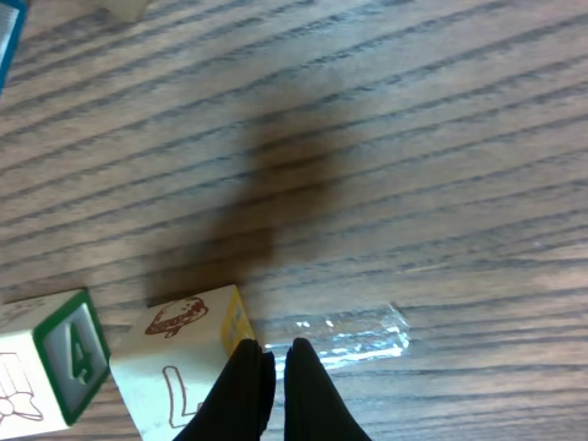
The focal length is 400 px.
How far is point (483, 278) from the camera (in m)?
0.12
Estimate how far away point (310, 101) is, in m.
0.11
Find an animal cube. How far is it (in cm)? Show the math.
Location: (169, 360)
Endpoints: (130, 413), (227, 287)
Span in pixels = √((227 − 130)² + (413 − 287)²) = 159 px
True span ≈ 4.1 cm
Depth = focal length × true span / span in pixels = 400 × 4.1 / 159 = 10.3 cm
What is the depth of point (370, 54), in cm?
10.4
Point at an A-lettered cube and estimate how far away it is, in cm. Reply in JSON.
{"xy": [20, 369], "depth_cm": 10.0}
